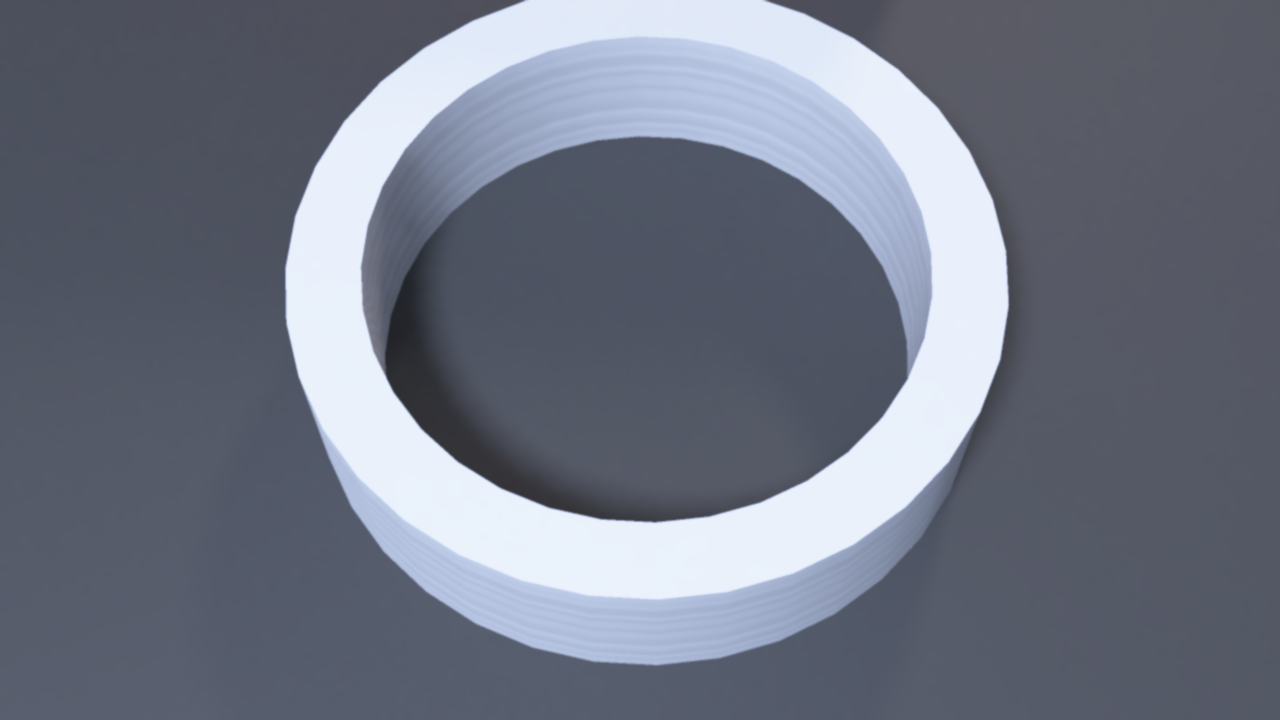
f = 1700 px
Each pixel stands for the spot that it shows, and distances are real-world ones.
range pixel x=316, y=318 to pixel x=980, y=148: 0.108 meters
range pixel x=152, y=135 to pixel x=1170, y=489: 0.162 meters
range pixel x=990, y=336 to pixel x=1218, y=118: 0.074 meters
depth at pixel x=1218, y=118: 0.267 meters
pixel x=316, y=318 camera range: 0.222 meters
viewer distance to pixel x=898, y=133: 0.237 meters
